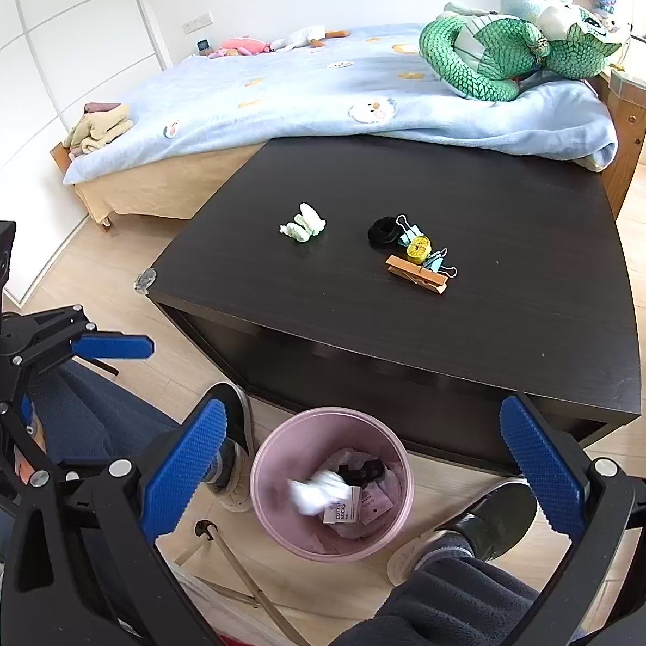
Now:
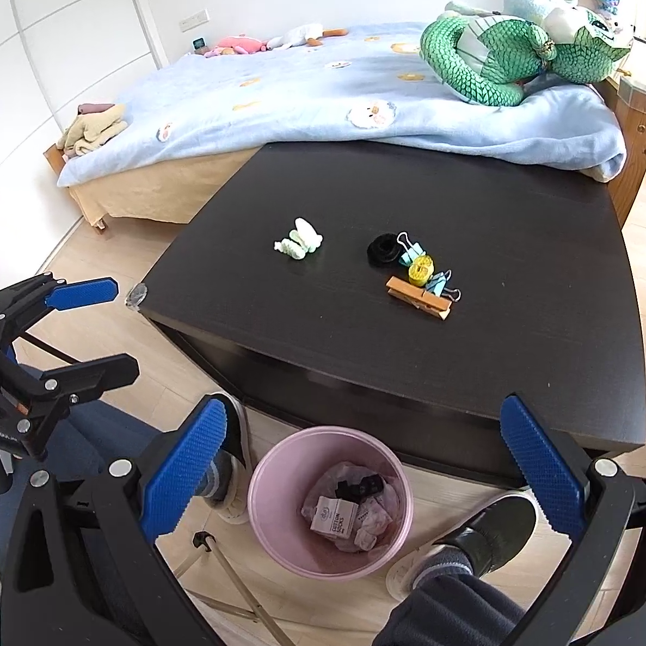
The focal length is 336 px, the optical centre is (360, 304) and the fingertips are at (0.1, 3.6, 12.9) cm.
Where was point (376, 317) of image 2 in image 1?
[376, 293]
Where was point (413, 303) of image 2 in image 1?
[411, 279]
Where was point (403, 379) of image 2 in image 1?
[401, 349]
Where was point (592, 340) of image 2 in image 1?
[584, 315]
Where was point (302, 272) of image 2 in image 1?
[306, 254]
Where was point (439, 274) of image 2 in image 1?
[436, 252]
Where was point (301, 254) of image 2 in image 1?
[305, 237]
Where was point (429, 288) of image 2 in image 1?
[426, 265]
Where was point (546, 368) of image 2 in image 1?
[539, 341]
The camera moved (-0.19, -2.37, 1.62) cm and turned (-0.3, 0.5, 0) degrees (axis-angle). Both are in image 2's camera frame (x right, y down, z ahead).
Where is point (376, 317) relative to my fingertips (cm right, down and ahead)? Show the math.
In image 1: (376, 293)
Lens distortion: small
Without the rotation = (376, 293) rotated by (0.3, -0.5, 0) degrees = (373, 291)
Parallax in y = 291 - 317 = -26 px
Pixels from centre = 291 - 304 = -13 px
Depth = (focal length · move down - pixels from centre · move ahead) / parallax = (336 · (-2.37) - (-13) · 1.62) / (-26) = (-796.32 - (-21.06)) / (-26) = -775.26 / (-26) = 29.8 cm
Right of the camera = (x - centre x) · depth / focal length = (376 - 360) · 29.8 / 336 = 1.4 cm
Down from the camera = (y - centre y) · depth / focal length = (317 - 304) · 29.8 / 336 = 1.2 cm
Offset = (right, down, depth) - fingertips = (1.4, 1.2, 29.8) - (0.1, 3.6, 12.9) = (1.3, -2.4, 16.9) cm
Between the fingers? no
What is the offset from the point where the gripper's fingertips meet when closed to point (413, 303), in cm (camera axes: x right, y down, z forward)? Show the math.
In image 1: (411, 279)
Lens distortion: small
Without the rotation = (411, 279) rotated by (0.3, -0.5, 0) degrees = (408, 277)
Parallax in y = 277 - 303 = -26 px
Pixels from centre = 277 - 304 = -27 px
Depth = (focal length · move down - pixels from centre · move ahead) / parallax = (336 · (-2.37) - (-27) · 1.62) / (-26) = (-796.32 - (-43.74)) / (-26) = -752.58 / (-26) = 28.9 cm
Right of the camera = (x - centre x) · depth / focal length = (413 - 360) · 28.9 / 336 = 4.6 cm
Down from the camera = (y - centre y) · depth / focal length = (303 - 304) · 28.9 / 336 = -0.1 cm
Offset = (right, down, depth) - fingertips = (4.6, -0.1, 28.9) - (0.1, 3.6, 12.9) = (4.5, -3.7, 16.0) cm
Between the fingers? no
